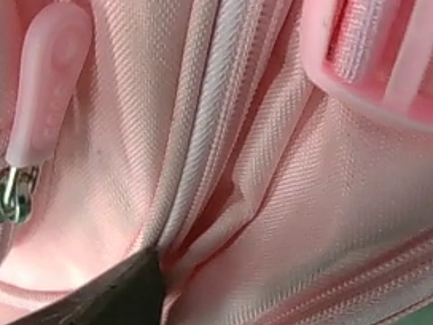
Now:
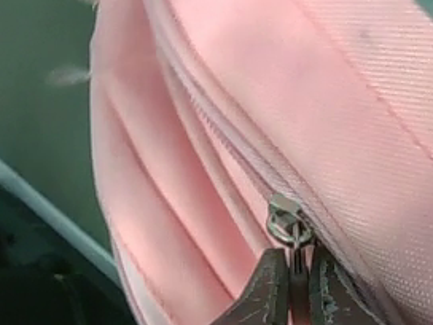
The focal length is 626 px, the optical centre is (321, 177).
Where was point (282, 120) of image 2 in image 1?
out of view
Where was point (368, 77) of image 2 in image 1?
out of view
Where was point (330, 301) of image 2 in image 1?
on the gripper
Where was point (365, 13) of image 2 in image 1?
out of view
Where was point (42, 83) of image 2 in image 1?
out of view
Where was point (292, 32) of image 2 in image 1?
out of view
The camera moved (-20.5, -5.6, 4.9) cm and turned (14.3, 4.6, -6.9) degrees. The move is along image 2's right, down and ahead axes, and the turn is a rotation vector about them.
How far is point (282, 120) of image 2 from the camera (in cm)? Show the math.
Same point in image 1: out of view, so can't triangulate
Depth ~ 14.3 cm
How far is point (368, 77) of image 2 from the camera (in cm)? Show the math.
Same point in image 1: out of view, so can't triangulate
Depth ~ 13.6 cm
